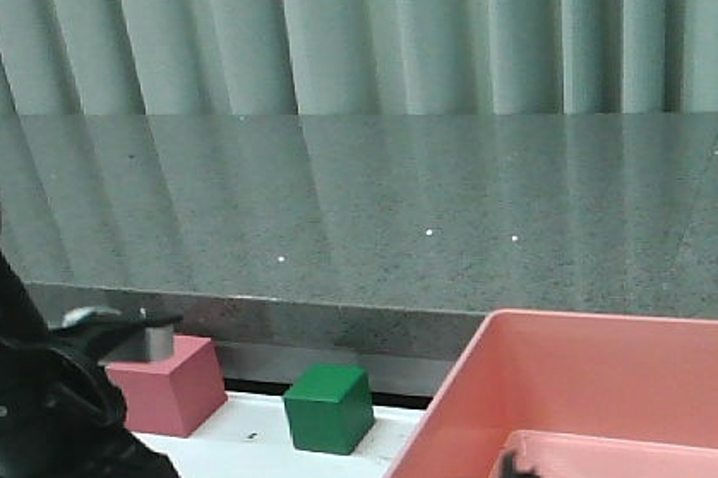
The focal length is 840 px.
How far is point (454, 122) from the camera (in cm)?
118.8
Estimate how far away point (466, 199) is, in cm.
87.7
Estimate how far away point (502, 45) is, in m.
1.180
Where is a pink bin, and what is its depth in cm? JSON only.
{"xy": [693, 444], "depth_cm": 60.5}
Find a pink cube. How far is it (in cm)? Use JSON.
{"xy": [173, 393], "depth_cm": 66.7}
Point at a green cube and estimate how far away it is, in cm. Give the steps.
Position in the image: (331, 415)
Edges: (321, 363), (336, 453)
Size in pixels = √((336 − 321)² + (453 − 363)²) = 91 px
Actual size ≈ 7.2 cm
Distance = focal length × actual size / size in pixels = 840 × 7.2 / 91 = 66.5 cm
